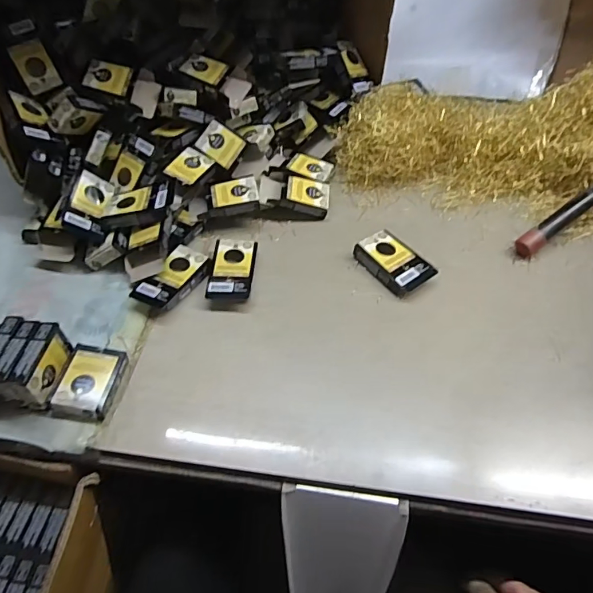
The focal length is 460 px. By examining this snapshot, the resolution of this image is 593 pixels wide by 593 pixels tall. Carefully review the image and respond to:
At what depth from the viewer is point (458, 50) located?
0.913 m

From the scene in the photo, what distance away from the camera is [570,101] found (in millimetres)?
655

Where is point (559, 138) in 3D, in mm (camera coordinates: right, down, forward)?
(377, -227, 658)

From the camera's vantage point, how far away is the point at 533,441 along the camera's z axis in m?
0.453

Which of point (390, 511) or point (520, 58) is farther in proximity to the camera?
point (520, 58)

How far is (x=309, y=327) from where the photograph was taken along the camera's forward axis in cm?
55.2

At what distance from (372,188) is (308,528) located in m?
0.479

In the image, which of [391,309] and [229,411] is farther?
[391,309]

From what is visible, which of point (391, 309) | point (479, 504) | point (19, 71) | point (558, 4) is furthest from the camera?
point (558, 4)

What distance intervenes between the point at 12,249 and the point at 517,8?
93.4 cm

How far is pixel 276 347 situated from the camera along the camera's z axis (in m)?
0.532

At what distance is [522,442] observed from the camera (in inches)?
17.80

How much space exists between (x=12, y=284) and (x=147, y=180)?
0.212 meters

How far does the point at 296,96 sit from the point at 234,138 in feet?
0.599

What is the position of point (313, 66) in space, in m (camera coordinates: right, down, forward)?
(0.025, -0.342, 0.683)

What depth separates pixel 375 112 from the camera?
0.677 meters

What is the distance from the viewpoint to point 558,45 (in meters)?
0.830

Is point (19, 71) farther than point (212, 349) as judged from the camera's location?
Yes

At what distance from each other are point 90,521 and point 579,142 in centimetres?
77.6

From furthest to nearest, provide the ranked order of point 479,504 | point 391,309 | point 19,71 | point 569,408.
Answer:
point 19,71, point 391,309, point 569,408, point 479,504

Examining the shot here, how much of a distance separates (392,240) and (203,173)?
271 mm

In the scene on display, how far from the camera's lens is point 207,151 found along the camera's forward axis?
647 millimetres

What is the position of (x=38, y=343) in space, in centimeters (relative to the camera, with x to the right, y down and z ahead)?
(-25.6, 4.6, 45.5)
